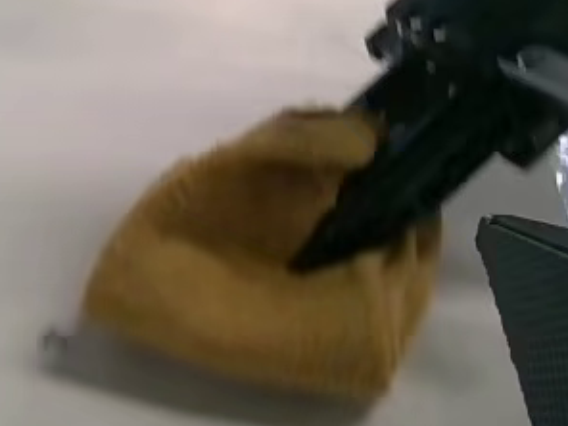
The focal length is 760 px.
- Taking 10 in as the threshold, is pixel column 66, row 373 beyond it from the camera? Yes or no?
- No
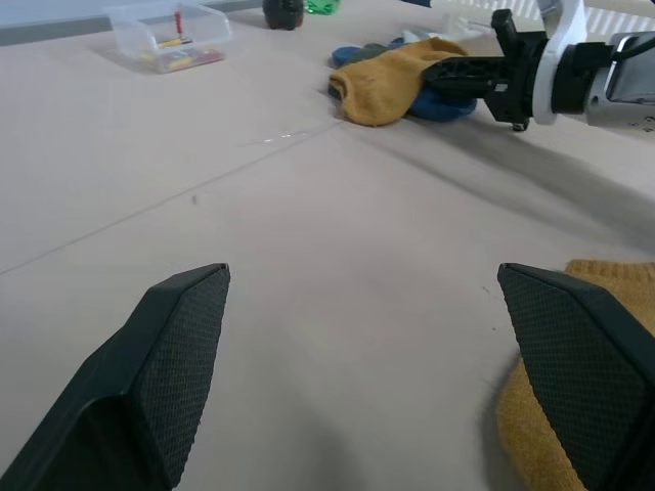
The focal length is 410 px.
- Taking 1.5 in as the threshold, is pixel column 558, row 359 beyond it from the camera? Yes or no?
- Yes
